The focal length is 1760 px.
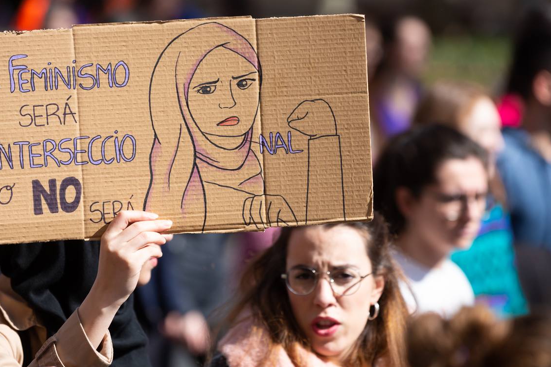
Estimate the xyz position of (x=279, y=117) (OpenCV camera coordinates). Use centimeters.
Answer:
(1, -17, 459)

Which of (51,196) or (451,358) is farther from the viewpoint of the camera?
(51,196)

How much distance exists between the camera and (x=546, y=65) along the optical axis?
33.5 ft

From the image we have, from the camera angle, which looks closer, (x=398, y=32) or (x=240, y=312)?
(x=240, y=312)

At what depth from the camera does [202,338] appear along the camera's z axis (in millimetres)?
9121

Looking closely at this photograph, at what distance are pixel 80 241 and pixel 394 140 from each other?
9.32ft

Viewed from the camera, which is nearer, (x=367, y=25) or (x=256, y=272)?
(x=256, y=272)

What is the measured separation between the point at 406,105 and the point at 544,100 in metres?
2.95

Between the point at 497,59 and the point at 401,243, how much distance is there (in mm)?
19454

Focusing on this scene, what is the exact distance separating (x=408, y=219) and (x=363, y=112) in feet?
8.83

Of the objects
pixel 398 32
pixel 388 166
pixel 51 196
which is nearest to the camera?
pixel 51 196

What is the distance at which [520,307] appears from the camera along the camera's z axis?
25.1ft

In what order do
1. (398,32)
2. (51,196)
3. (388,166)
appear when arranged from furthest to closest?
(398,32) > (388,166) > (51,196)

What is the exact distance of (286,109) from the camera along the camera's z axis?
15.1 feet

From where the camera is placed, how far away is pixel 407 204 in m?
7.26

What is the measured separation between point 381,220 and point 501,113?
5133 mm

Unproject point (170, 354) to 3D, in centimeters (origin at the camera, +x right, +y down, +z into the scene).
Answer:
(-56, 90, 931)

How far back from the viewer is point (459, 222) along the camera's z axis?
278 inches

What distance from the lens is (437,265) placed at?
715 centimetres

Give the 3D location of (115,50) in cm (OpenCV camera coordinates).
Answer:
(-41, -34, 451)

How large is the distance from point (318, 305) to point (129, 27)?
1328 millimetres

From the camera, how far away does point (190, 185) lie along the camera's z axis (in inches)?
179

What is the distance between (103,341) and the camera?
15.0ft
